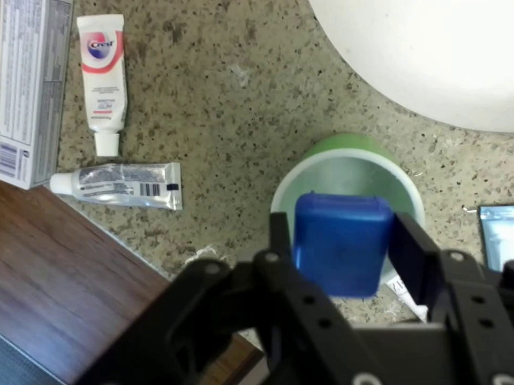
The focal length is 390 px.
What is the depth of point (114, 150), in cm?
29.2
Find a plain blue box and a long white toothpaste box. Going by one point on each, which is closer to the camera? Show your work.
Plain blue box: at (342, 228), depth: about 15.8 cm
Long white toothpaste box: at (35, 20), depth: about 26.1 cm
Comparison: 15.8 < 26.1
Closer: plain blue box
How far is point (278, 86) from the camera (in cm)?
27.0
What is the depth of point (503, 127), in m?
0.254
